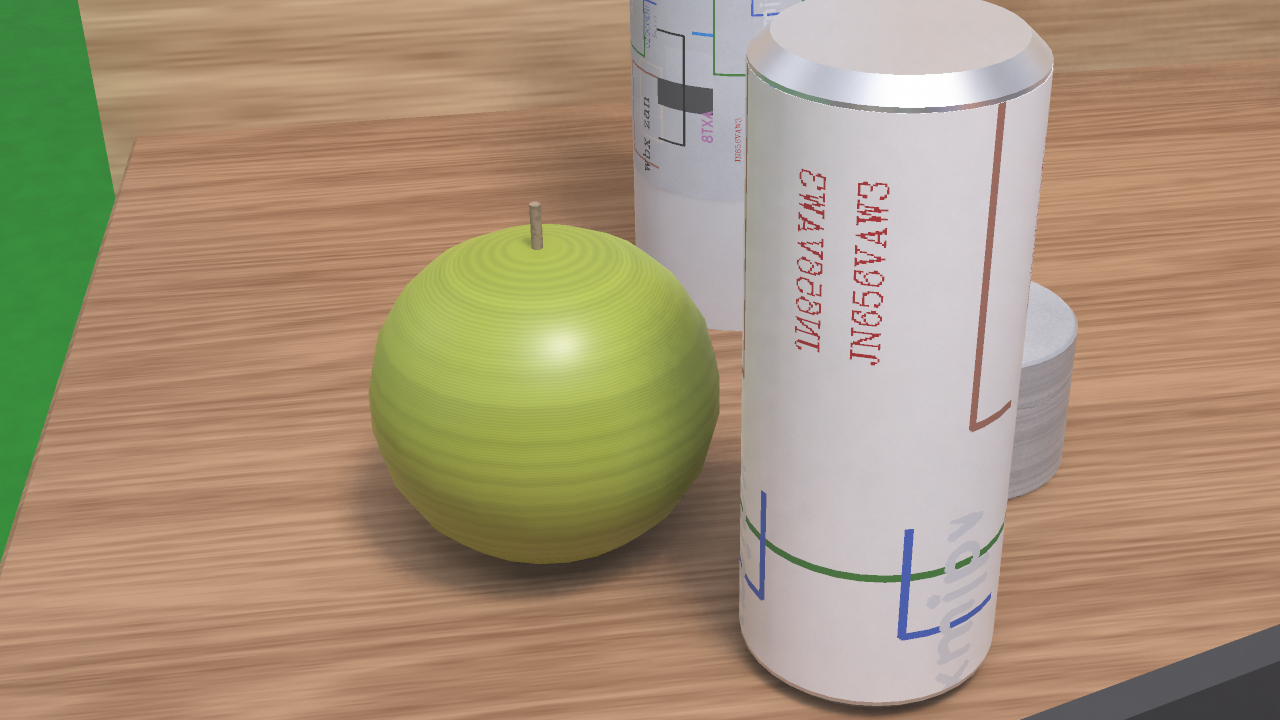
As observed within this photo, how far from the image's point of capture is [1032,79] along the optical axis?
28.2cm

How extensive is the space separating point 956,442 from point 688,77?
169 mm

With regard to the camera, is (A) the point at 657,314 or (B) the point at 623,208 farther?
(B) the point at 623,208

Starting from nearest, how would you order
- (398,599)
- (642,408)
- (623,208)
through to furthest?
(642,408)
(398,599)
(623,208)

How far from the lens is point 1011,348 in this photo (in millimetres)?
308

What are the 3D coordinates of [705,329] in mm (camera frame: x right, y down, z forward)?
(14, -7, 374)

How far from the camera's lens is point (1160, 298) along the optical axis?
49.0cm

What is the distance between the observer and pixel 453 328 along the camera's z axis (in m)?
0.350

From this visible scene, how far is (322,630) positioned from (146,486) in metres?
0.077

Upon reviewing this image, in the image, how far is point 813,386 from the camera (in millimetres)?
305

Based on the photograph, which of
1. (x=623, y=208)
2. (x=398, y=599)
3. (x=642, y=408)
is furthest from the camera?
(x=623, y=208)

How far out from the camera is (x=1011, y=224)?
0.958 ft

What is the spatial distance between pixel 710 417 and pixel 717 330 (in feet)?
0.367

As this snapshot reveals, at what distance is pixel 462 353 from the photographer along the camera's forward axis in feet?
1.139

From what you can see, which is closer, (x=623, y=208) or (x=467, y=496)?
(x=467, y=496)

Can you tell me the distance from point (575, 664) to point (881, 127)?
0.139 m

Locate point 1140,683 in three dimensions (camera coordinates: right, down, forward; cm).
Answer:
(6.9, 4.5, 23.5)

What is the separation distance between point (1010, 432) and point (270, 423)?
20.4cm

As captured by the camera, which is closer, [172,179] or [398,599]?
[398,599]

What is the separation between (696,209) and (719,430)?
0.066 metres

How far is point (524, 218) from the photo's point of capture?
54.6 centimetres

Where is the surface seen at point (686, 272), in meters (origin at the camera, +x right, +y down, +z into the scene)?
(0.013, -0.024, 0.474)

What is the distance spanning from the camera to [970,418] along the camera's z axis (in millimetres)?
307
